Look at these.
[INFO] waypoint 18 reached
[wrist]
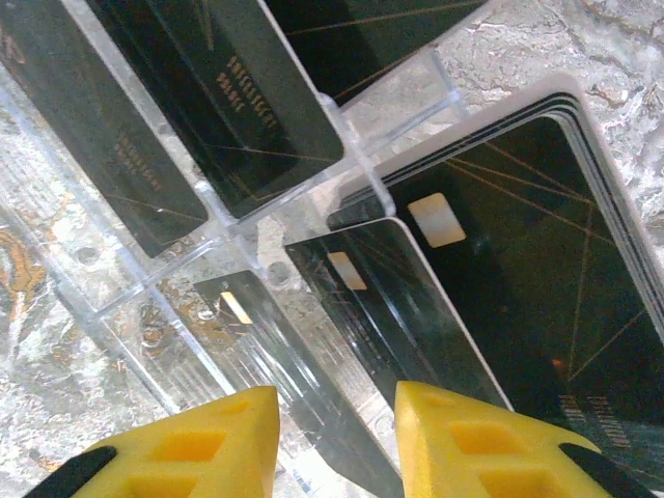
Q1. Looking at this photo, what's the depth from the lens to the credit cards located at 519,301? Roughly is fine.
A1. approx. 8 cm

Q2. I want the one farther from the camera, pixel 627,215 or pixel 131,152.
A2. pixel 131,152

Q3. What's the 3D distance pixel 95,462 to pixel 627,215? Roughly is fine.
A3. approx. 9 cm

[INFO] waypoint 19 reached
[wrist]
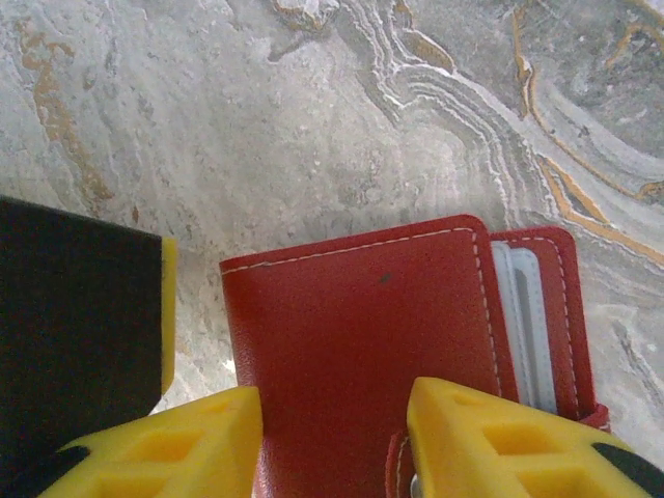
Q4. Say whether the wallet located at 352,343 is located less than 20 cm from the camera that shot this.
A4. yep

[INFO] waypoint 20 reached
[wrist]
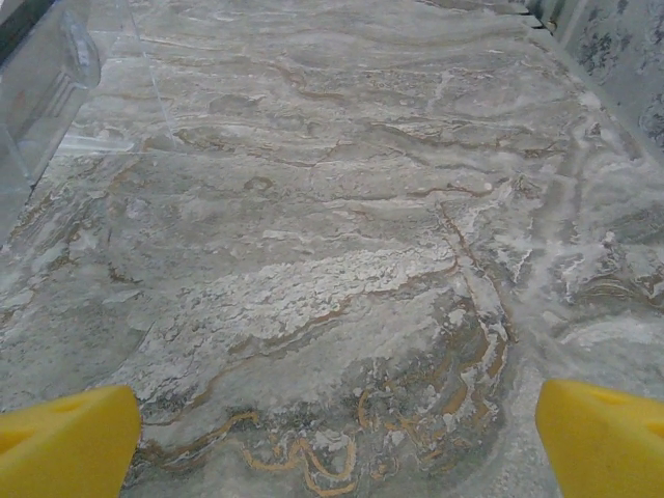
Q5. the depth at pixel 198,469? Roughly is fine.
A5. approx. 13 cm

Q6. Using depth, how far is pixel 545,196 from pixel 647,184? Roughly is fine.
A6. approx. 6 cm

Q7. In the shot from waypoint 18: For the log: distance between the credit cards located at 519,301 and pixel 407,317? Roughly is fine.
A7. approx. 2 cm

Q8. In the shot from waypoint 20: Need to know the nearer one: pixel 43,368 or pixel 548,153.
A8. pixel 43,368

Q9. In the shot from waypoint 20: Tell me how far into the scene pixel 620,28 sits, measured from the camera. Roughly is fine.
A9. approx. 34 cm

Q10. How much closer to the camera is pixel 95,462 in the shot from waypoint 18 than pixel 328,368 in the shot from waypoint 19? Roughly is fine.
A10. 3 cm

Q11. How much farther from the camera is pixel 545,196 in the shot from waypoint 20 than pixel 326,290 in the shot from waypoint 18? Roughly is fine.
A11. 11 cm

